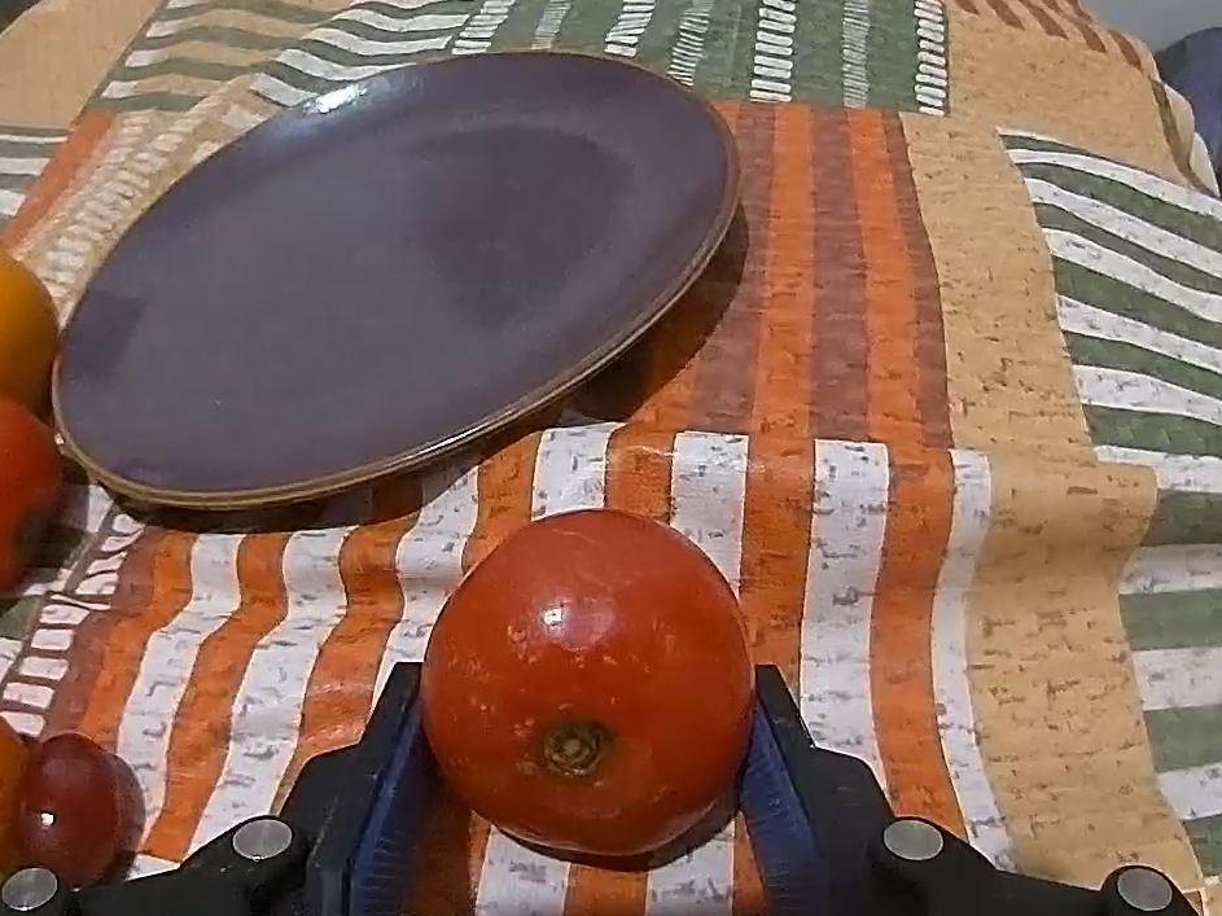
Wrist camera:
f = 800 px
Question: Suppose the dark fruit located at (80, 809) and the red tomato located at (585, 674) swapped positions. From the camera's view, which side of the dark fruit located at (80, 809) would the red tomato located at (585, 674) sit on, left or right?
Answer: Left

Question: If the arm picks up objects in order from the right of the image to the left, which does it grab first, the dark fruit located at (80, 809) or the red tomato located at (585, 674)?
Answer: The red tomato

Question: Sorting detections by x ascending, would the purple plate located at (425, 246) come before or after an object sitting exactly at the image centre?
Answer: Before

